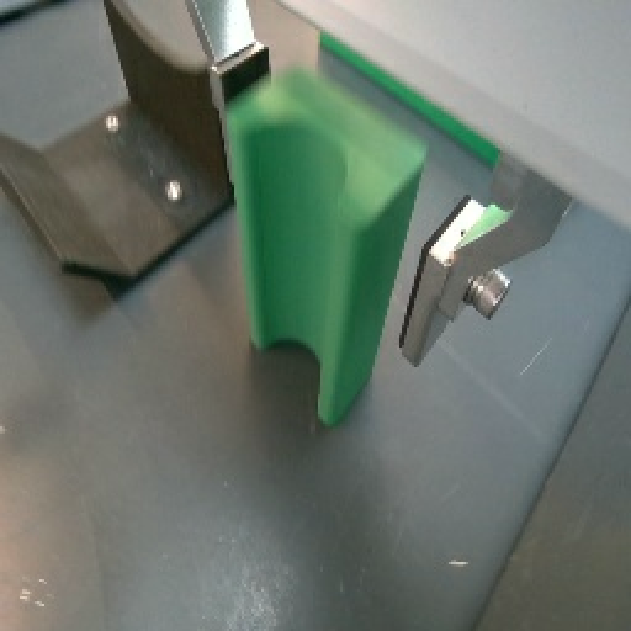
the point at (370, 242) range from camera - 11 cm
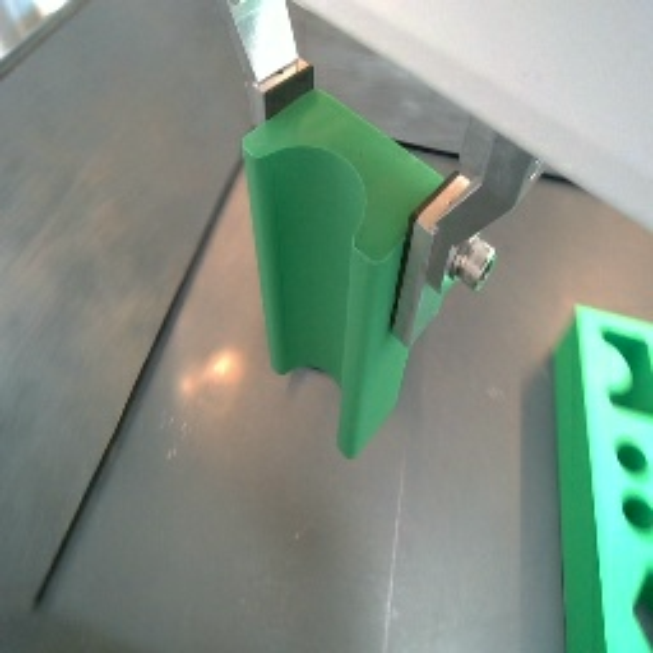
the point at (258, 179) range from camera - 14 cm
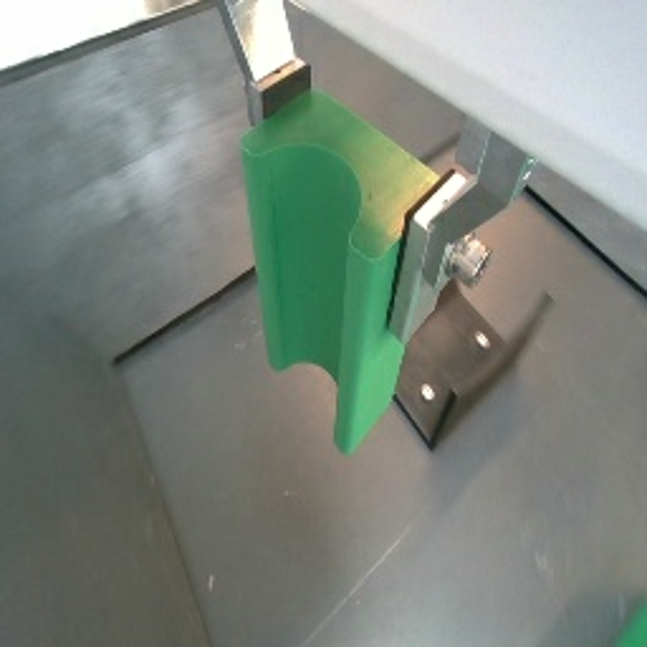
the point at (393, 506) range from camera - 33 cm
